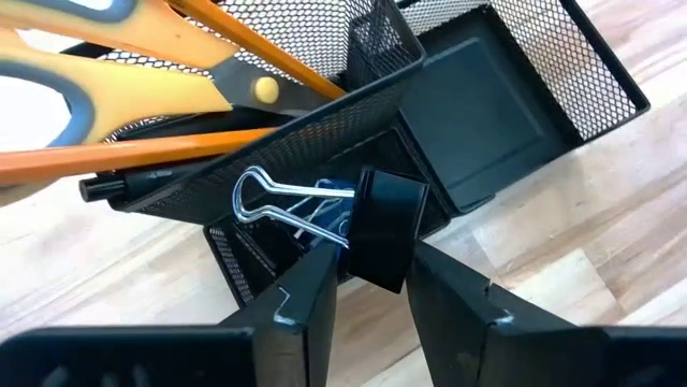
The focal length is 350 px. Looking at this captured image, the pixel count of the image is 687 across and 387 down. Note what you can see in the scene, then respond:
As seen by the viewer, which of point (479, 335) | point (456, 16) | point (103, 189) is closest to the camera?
point (479, 335)

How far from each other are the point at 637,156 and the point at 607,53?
0.08 metres

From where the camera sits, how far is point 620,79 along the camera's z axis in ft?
0.55

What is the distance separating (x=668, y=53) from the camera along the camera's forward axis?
22.2 cm

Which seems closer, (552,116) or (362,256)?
(362,256)

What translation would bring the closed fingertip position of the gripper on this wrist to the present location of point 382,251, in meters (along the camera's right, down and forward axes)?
(0.001, -0.003, -0.008)

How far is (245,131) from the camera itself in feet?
0.41

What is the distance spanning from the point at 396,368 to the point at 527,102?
0.571 feet

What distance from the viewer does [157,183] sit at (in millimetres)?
103

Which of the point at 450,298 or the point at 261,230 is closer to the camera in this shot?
the point at 450,298

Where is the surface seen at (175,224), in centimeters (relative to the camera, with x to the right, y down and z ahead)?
(-9.7, 1.6, 19.8)

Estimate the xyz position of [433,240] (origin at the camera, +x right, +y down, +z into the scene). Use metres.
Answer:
(0.050, 0.025, 0.198)

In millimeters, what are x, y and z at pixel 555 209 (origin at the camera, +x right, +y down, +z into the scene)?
(123, 7, 202)

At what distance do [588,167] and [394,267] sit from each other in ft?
0.57

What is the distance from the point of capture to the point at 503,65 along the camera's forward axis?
0.22 m

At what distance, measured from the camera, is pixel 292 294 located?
0.07m

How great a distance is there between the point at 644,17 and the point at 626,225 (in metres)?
0.14

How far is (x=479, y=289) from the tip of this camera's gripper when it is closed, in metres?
0.04

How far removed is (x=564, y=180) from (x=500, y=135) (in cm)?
4.6

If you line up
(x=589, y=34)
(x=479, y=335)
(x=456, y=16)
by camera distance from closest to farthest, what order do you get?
(x=479, y=335), (x=589, y=34), (x=456, y=16)

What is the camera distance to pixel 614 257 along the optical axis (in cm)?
19.8

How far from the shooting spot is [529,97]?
21.3cm

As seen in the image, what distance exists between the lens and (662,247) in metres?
0.20

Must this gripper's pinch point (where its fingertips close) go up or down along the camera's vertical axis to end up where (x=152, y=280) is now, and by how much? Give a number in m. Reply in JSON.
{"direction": "down", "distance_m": 0.027}

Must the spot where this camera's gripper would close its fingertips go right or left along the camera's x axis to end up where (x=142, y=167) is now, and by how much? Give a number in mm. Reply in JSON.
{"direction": "left", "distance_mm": 70}

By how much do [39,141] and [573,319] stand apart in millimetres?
326

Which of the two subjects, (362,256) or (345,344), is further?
(345,344)
